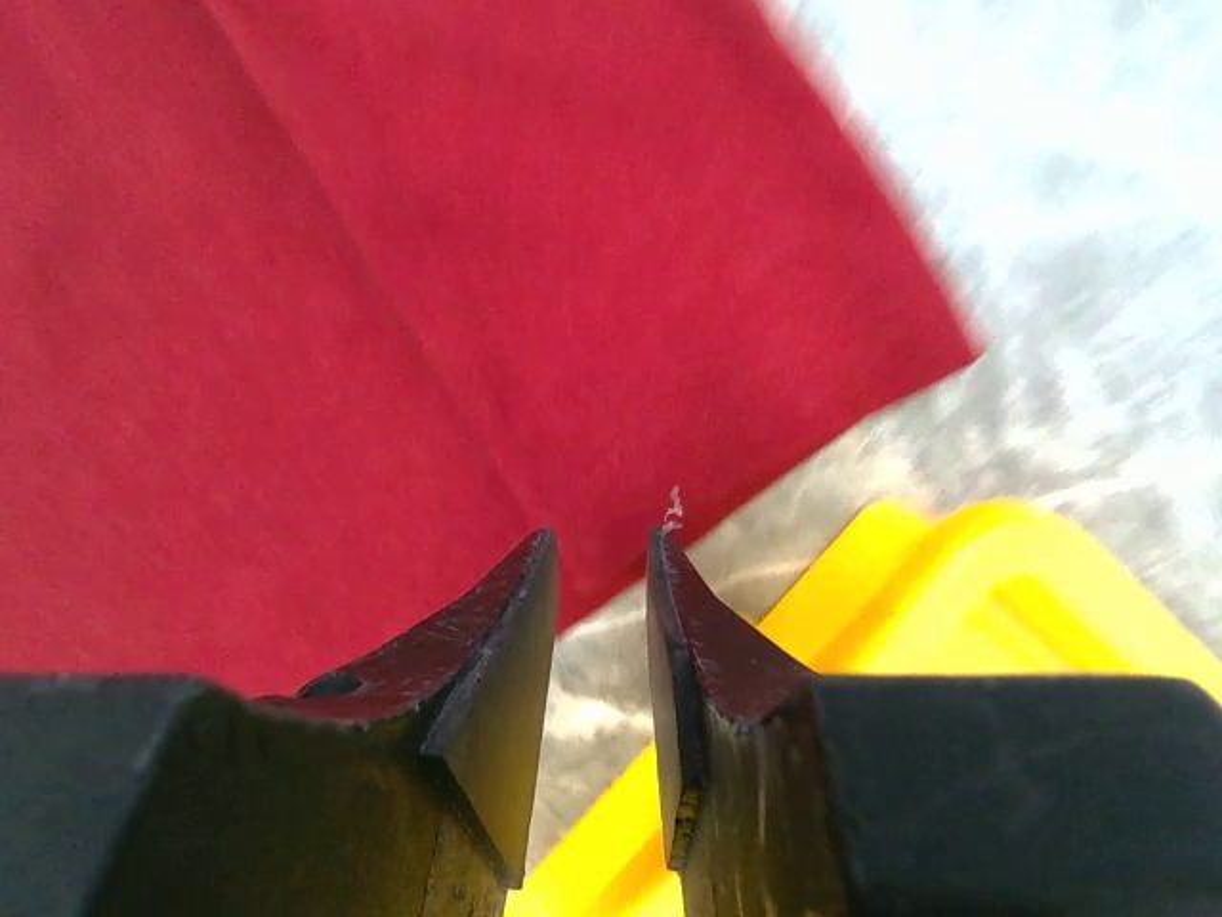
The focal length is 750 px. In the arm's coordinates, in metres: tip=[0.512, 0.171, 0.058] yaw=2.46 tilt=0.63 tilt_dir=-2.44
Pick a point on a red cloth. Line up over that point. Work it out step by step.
Red cloth: at (384, 287)
Where the gripper would land: (583, 483)
Gap right in the image ~ -0.045 m
Gap up in the image ~ 0.049 m
Image right, in the arm's axes = (cos(yaw), sin(yaw)) = (cos(2.46), sin(2.46)) = (-0.777, 0.630)
Image up, in the arm's axes = (-sin(yaw), cos(yaw)) = (-0.630, -0.777)
Move = gap right * image right + gap up * image up = -0.045 * (-0.777, 0.630) + 0.049 * (-0.630, -0.777) = (0.004, -0.066) m
Target = tip + move = (0.512, 0.171) + (0.004, -0.066) = (0.516, 0.105) m
Distance to move = sqrt(0.004**2 + (-0.066)**2) = 0.066 m
Lined up before the move (within 0.02 m)? 0.066 >= 0.02, so no
